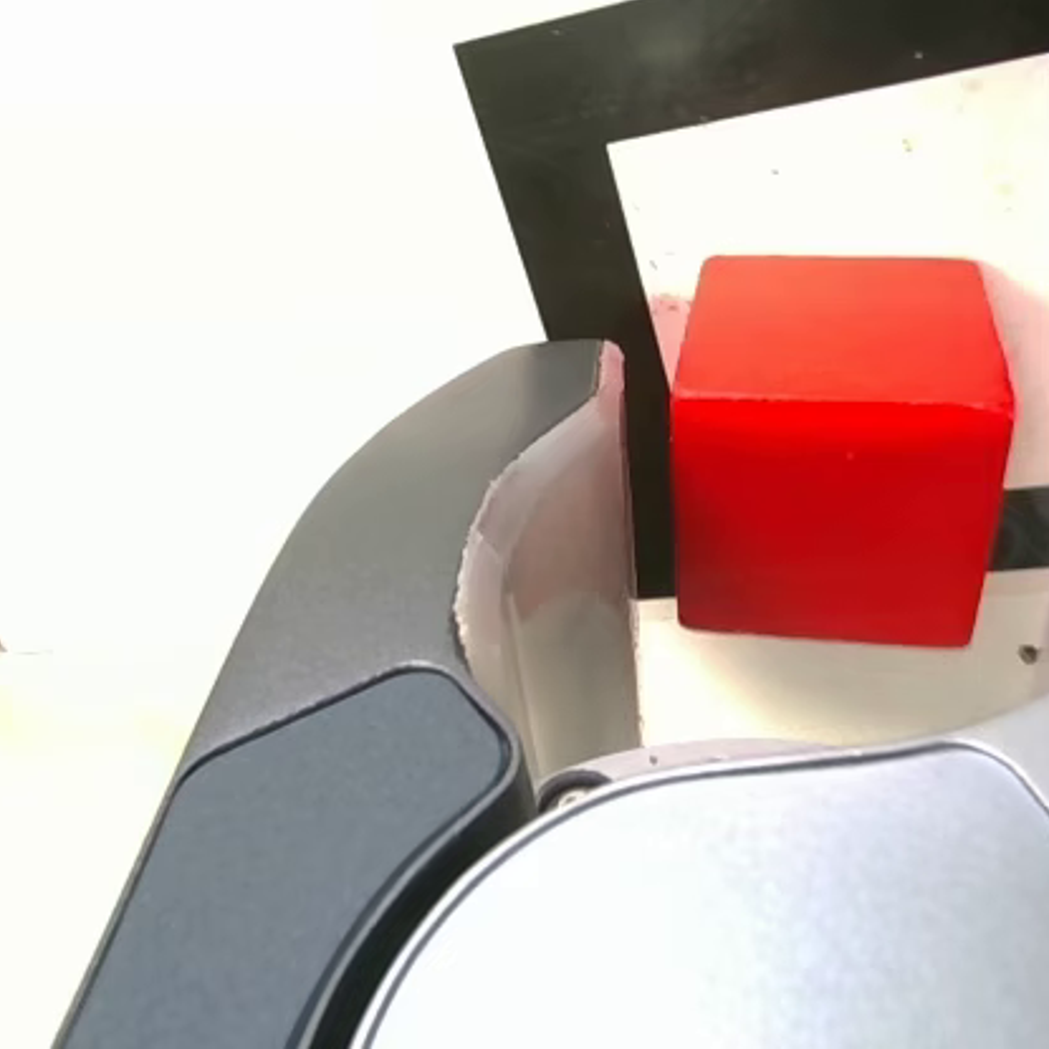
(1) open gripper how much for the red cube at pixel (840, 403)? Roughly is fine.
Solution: Roughly 4cm.
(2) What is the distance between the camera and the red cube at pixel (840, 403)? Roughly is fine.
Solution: Roughly 12cm.
